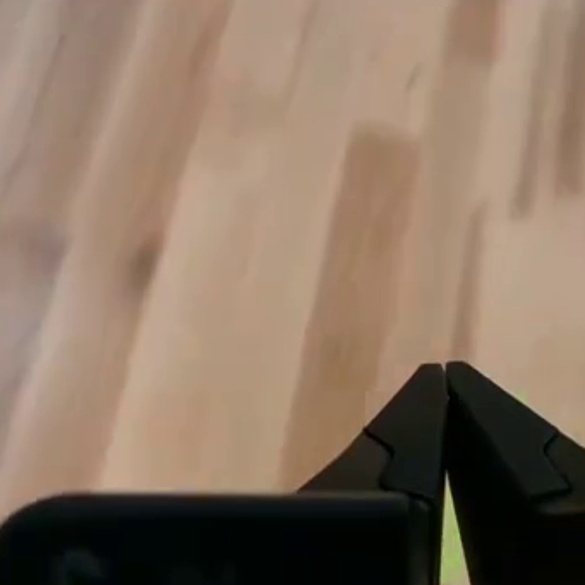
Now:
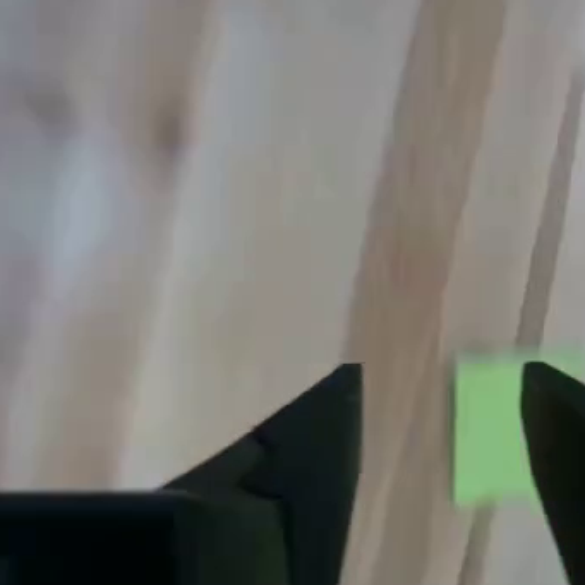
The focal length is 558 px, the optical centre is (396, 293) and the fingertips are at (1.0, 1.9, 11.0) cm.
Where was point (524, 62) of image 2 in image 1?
[432, 204]
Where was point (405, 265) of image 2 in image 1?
[341, 360]
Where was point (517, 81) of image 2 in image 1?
[428, 218]
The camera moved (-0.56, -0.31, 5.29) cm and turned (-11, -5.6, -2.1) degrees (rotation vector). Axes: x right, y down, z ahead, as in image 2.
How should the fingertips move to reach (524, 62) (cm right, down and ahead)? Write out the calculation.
Same point in image 1: (432, 204)
Lens distortion: small
Without the rotation = (432, 204) rotated by (11, 5.6, 2.1) degrees = (496, 90)
Disparity in x = 496 - 524 = -28 px
Pixels from centre = 496 - 396 = 100 px
Depth = (focal length · move right - pixels from centre · move ahead) / disparity = (558 · (-0.56) - 100 · 5.29) / (-28) = (-312.48 - 529) / (-28) = -841.48 / (-28) = 30.1 cm
Right of the camera = (x - centre x) · depth / focal length = (524 - 396) · 30.1 / 558 = 6.9 cm
Down from the camera = (y - centre y) · depth / focal length = (62 - 293) · 30.1 / 558 = -12.5 cm
From the fingertips = (right, down, depth) - fingertips = (6.9, -12.5, 30.1) - (1.0, 1.9, 11.0) = (5.9, -14.4, 19.1) cm
If I closed now, would that point be between the fingertips? no
